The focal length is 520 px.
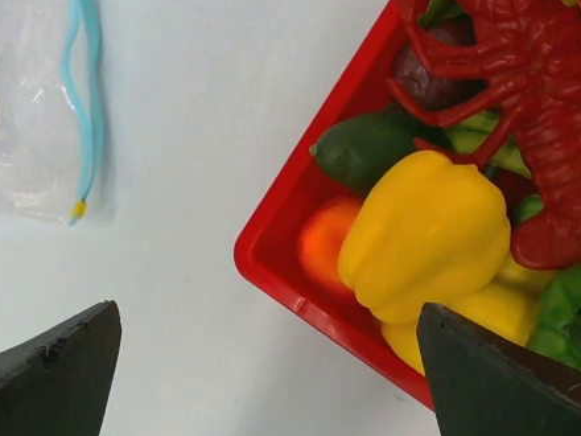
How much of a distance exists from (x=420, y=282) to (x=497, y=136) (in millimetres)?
98

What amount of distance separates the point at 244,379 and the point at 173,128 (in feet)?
0.727

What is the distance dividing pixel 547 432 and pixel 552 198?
0.760 feet

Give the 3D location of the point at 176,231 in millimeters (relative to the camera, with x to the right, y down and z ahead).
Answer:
(-97, 12, 435)

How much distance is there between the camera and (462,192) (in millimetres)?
255

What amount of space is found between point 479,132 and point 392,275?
0.138m

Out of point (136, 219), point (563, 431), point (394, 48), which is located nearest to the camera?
point (563, 431)

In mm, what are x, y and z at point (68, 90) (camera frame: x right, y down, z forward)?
(-210, -119, 487)

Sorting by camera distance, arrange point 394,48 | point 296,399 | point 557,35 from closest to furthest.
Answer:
point 557,35 → point 394,48 → point 296,399

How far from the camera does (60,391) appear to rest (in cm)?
10.4

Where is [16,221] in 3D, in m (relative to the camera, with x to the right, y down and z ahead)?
(-0.262, 0.003, 0.484)

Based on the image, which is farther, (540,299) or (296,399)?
(296,399)

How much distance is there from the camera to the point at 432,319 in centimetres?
13.9

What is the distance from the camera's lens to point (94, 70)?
485 mm

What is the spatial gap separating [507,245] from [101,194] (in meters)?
0.343

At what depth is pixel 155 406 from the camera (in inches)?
16.31

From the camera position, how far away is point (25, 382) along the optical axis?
90mm

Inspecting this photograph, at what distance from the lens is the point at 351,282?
28.4 centimetres

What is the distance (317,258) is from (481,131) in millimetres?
135

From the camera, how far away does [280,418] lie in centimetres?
38.5

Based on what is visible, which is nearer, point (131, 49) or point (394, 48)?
point (394, 48)

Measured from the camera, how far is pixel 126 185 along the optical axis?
456 mm

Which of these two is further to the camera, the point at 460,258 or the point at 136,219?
the point at 136,219
